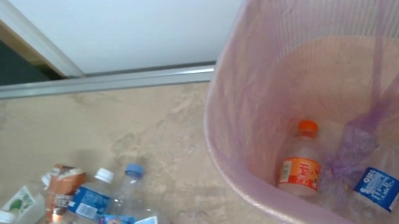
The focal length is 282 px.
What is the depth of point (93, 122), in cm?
62.8
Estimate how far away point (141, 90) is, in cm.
62.9
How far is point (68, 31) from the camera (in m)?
0.641
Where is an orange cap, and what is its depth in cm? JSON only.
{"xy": [307, 127], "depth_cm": 45.3}
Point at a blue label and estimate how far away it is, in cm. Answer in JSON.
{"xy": [378, 190], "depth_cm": 37.1}
